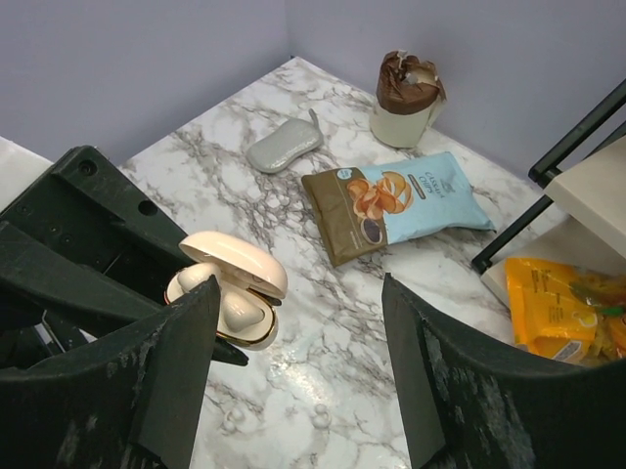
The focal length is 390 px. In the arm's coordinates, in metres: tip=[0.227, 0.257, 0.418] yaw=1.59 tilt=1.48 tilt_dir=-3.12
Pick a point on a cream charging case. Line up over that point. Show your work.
Cream charging case: pixel (250, 271)
Going straight down, the gripper lands at: (317, 436)
Gap right in the picture ≈ -0.021 m
Gap up in the picture ≈ 0.010 m
Picture right, in the arm's axes = (cos(yaw), sin(yaw)) = (cos(1.59), sin(1.59)) = (-0.019, 1.000)
Picture up, in the arm's axes = (-sin(yaw), cos(yaw)) = (-1.000, -0.019)
Move = gap right * picture right + gap up * picture up = -0.021 * (-0.019, 1.000) + 0.010 * (-1.000, -0.019) = (-0.010, -0.021) m
Target = tip + move = (0.227, 0.257) + (-0.010, -0.021) = (0.217, 0.236) m
Length of the move = sqrt((-0.010)^2 + (-0.021)^2) = 0.023 m
Lined up before the move (within 0.02 m)? 0.023 >= 0.02, so no
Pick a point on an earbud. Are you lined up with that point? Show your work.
Earbud: pixel (238, 312)
Going straight down, the gripper lands at: (317, 436)
Gap right in the picture ≈ -0.027 m
Gap up in the picture ≈ -0.002 m
Picture right, in the arm's axes = (cos(yaw), sin(yaw)) = (cos(1.59), sin(1.59)) = (-0.019, 1.000)
Picture up, in the arm's axes = (-sin(yaw), cos(yaw)) = (-1.000, -0.019)
Move = gap right * picture right + gap up * picture up = -0.027 * (-0.019, 1.000) + (-0.002) * (-1.000, -0.019) = (0.003, -0.027) m
Target = tip + move = (0.227, 0.257) + (0.003, -0.027) = (0.230, 0.230) m
Length of the move = sqrt(0.003^2 + (-0.027)^2) = 0.027 m
Lined up (within 0.02 m)? 0.027 >= 0.02, so no
